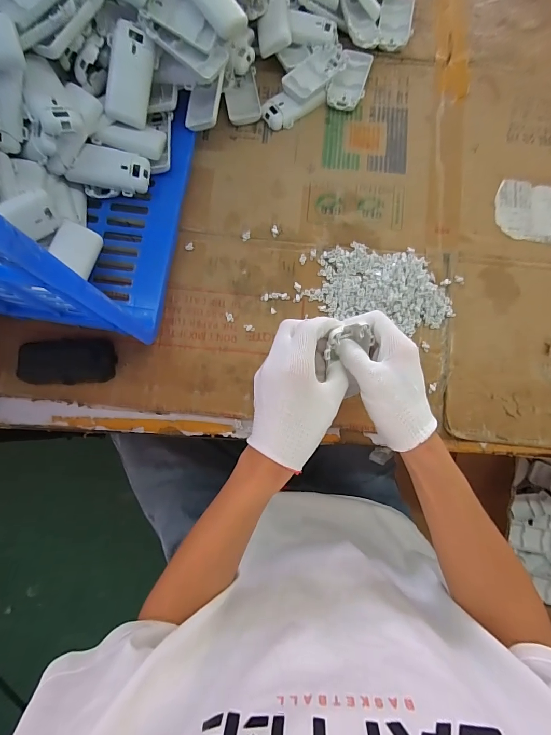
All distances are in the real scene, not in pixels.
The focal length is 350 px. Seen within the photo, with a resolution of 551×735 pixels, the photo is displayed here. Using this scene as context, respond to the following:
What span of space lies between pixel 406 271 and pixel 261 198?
211 millimetres

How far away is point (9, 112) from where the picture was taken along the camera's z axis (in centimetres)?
34.8

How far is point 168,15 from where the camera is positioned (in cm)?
37.2

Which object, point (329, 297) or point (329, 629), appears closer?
point (329, 629)

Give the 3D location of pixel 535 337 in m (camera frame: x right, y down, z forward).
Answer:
(0.325, -0.038, 0.435)

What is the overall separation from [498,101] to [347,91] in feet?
0.688

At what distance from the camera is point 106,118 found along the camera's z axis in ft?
1.308

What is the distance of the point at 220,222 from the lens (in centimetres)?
45.8

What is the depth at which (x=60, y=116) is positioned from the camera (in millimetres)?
357

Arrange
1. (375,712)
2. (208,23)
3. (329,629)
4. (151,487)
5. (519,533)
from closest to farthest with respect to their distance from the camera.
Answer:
(375,712) < (329,629) < (208,23) < (151,487) < (519,533)

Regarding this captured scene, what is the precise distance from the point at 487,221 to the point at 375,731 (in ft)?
1.735

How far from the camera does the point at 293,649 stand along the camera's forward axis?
0.923ft

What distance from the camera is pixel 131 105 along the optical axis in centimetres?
39.9

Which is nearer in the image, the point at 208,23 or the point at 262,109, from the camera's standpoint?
the point at 208,23

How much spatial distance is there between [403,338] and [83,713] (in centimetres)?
37.2

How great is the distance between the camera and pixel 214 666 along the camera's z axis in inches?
10.77

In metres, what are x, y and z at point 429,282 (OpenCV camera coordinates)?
(0.192, -0.106, 0.436)

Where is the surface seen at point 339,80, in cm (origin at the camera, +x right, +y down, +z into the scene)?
(8.8, -39.6, 48.1)

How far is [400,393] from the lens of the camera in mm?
302

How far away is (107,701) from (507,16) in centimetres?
90.8

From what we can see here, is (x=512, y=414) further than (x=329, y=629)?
Yes

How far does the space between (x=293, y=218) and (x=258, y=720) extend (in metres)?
0.485

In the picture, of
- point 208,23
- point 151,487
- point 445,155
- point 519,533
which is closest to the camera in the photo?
point 208,23
